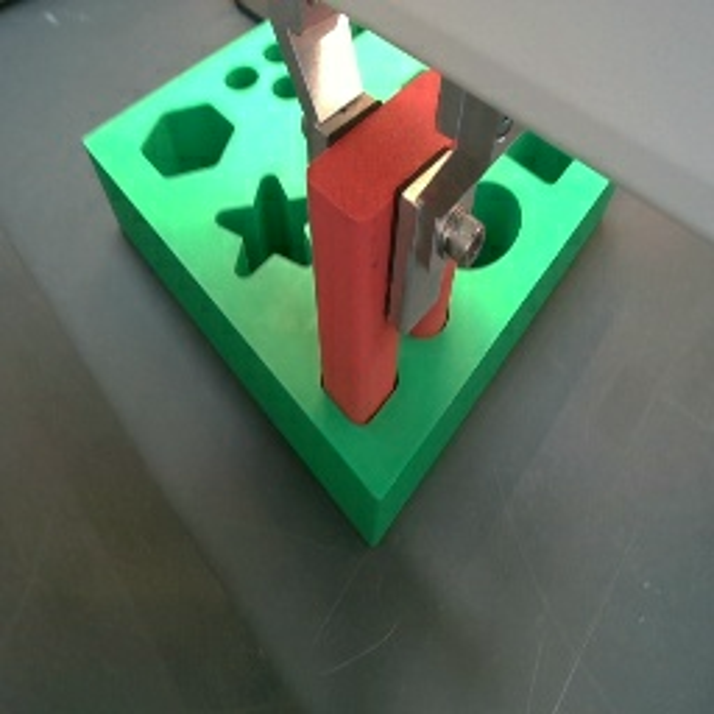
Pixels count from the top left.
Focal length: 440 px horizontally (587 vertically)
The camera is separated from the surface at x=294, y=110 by 10.2 in.
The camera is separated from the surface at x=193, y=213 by 8.8 in.
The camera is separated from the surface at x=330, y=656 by 7.2 in.
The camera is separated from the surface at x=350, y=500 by 7.4 in.
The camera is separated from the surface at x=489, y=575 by 7.7 in.
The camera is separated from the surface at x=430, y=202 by 4.3 in.
